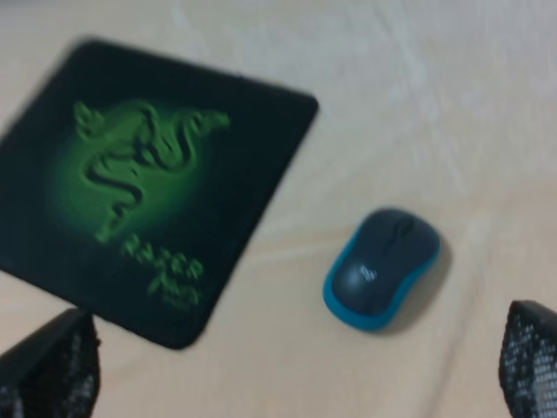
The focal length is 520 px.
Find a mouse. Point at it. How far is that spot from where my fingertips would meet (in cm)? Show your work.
Where the fingertips would meet: pixel (297, 346), depth ≈ 12.0 cm
Mouse: pixel (393, 247), depth ≈ 35.9 cm
Forward = object depth − fingertip depth = 35.9 − 12.0 = 23.9 cm
Right of the fingertips ≈ 7.5 cm
Down from the fingertips ≈ -0.6 cm
Distance = √(forward² + right² + down²) = √(23.9² + 7.5² + (-0.6)²) = 25.1 cm
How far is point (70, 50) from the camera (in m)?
0.564
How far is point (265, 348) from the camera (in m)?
0.379
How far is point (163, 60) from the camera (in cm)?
53.0
